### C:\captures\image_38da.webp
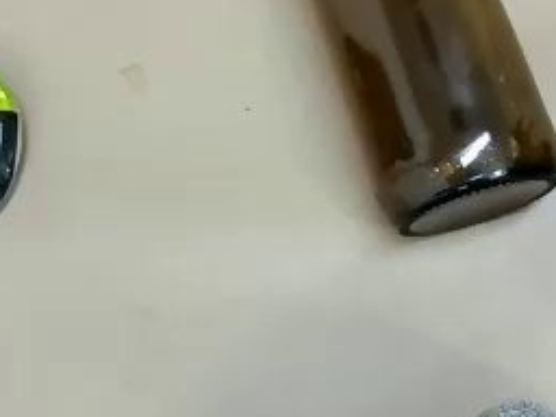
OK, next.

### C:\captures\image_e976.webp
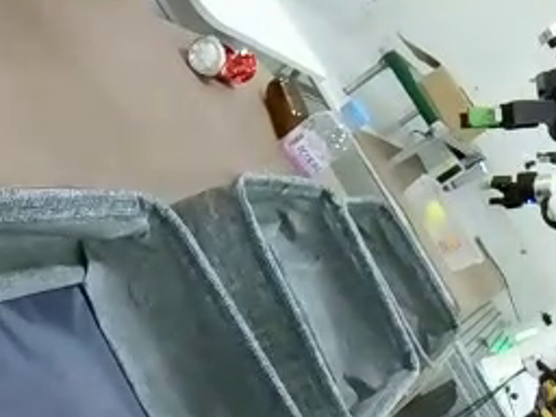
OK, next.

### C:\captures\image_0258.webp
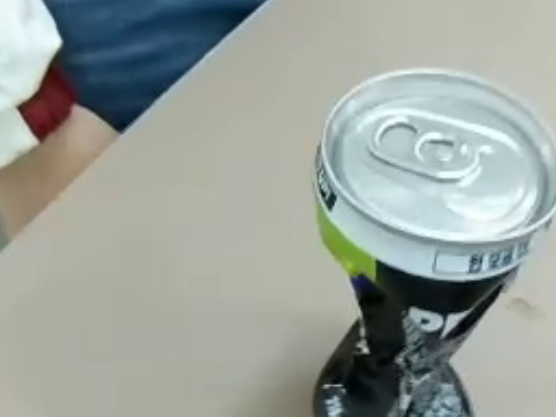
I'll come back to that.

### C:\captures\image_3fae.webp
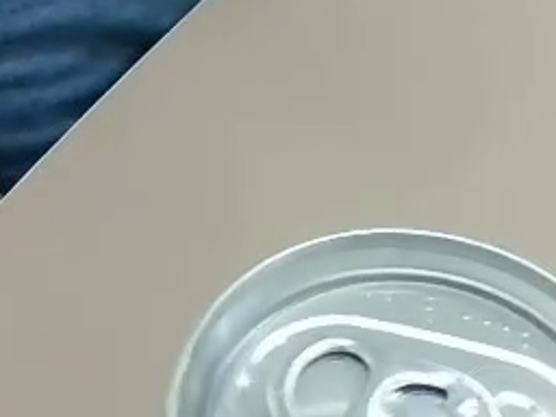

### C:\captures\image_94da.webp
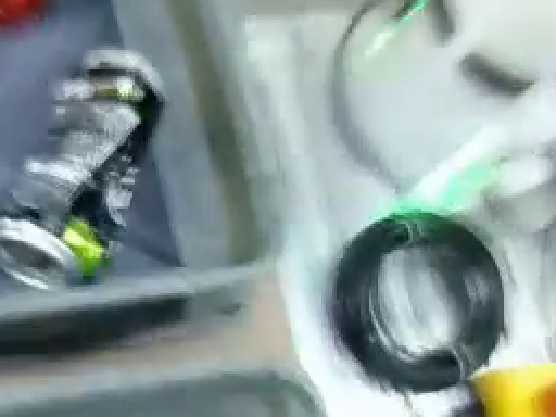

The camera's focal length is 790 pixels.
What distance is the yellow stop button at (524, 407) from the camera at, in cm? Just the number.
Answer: 59.5
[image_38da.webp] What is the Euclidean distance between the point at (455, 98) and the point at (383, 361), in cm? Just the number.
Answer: 8.9
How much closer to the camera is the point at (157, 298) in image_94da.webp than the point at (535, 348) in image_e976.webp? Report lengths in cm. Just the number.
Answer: 174.5
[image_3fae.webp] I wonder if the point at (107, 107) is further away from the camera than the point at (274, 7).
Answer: No.
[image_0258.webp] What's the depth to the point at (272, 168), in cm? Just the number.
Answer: 34.5
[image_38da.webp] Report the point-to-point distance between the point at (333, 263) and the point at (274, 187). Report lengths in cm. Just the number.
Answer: 3.3
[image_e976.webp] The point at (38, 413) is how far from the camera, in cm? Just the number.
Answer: 42.4
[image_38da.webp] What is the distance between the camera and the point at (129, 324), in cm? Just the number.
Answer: 26.5
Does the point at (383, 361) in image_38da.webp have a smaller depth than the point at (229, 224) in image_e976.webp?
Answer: Yes.
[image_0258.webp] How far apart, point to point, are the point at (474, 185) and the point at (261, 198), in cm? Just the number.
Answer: 17.5
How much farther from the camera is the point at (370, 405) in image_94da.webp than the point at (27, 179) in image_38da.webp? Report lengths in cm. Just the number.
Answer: 33.2
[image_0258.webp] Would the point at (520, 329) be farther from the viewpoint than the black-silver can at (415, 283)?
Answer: Yes.
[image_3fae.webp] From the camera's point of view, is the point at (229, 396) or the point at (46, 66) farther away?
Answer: point at (46, 66)
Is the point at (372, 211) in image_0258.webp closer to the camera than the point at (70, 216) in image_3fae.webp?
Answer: Yes.
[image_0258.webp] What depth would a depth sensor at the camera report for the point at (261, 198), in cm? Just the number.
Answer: 33.4
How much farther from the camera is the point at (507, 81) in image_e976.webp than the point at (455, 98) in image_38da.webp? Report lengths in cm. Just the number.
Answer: 330.4
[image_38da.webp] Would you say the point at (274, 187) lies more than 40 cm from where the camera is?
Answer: No.
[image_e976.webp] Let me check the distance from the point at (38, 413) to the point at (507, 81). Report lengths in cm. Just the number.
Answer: 338.6
